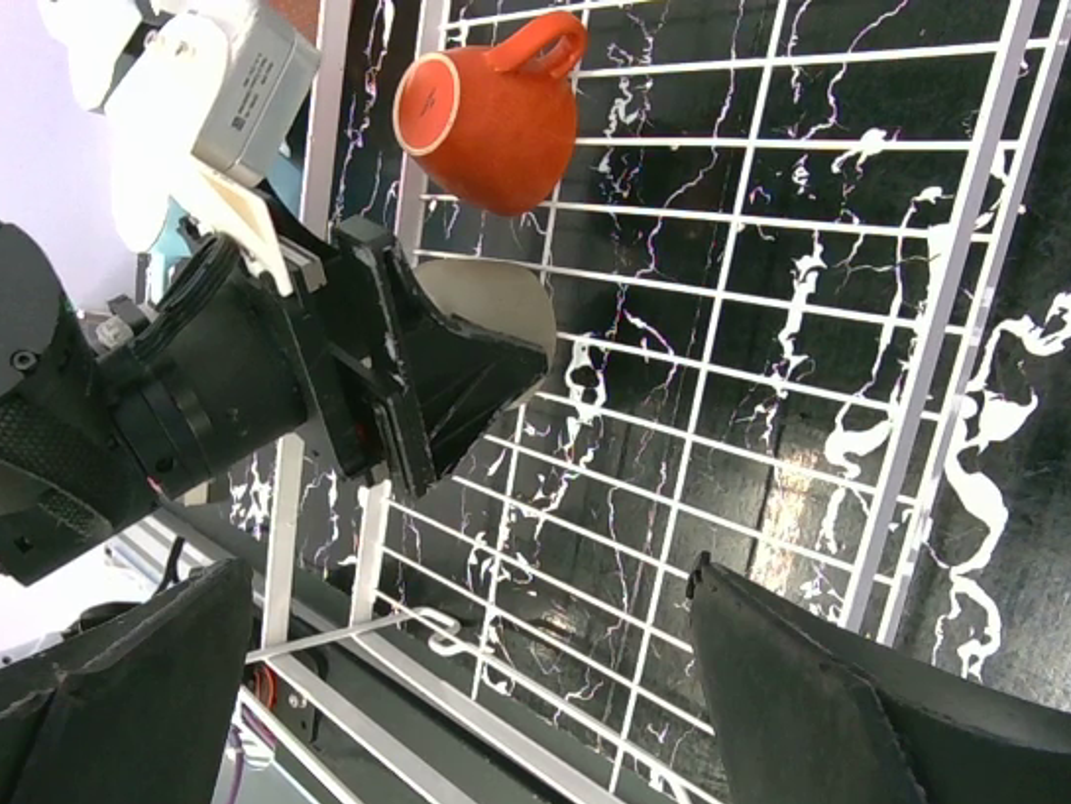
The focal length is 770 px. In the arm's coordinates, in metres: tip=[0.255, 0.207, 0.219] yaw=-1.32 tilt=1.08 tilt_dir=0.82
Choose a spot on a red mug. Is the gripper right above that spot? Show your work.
Red mug: at (486, 116)
Where the gripper would land: (848, 517)
Error right in the picture ≈ -0.097 m
Error up in the picture ≈ 0.153 m
Picture right, in the arm's axes = (cos(yaw), sin(yaw)) = (cos(-1.32), sin(-1.32)) = (0.248, -0.969)
Picture up, in the arm's axes = (-sin(yaw), cos(yaw)) = (0.969, 0.248)
Move = error right × picture right + error up × picture up = -0.097 × (0.248, -0.969) + 0.153 × (0.969, 0.248) = (0.124, 0.132) m
Goal = tip + move = (0.255, 0.207) + (0.124, 0.132) = (0.379, 0.339) m
Distance to move = √(0.124² + 0.132²) = 0.181 m
Lined up (within 0.02 m)? 0.181 ≥ 0.02, so no
